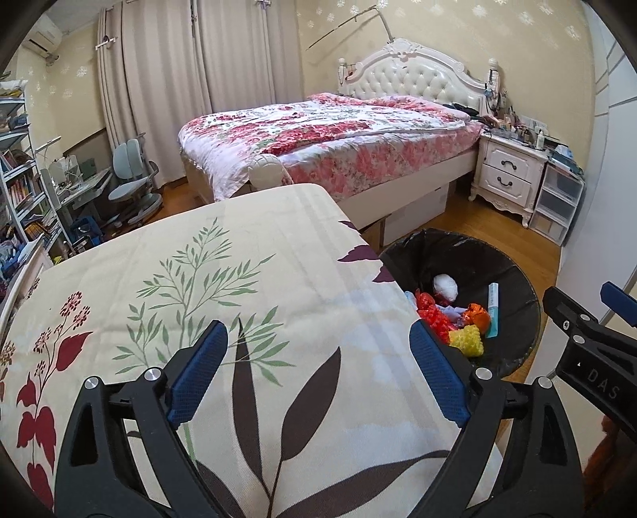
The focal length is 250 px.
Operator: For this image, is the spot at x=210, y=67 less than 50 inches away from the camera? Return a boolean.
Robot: false
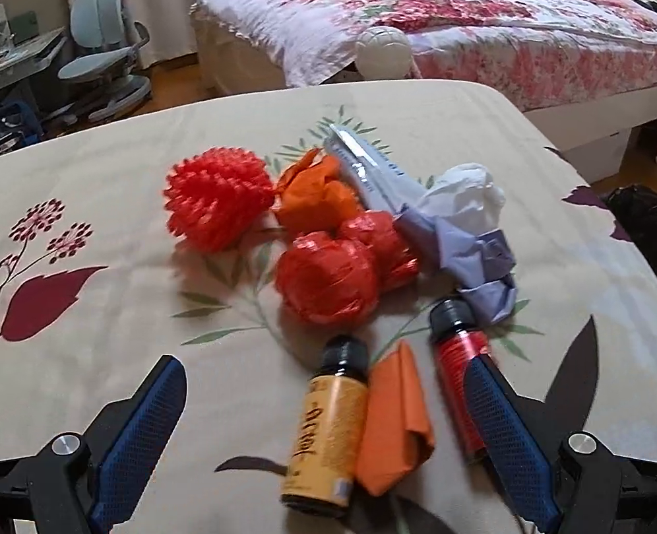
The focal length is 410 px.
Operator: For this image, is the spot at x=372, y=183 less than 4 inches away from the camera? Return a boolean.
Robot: false
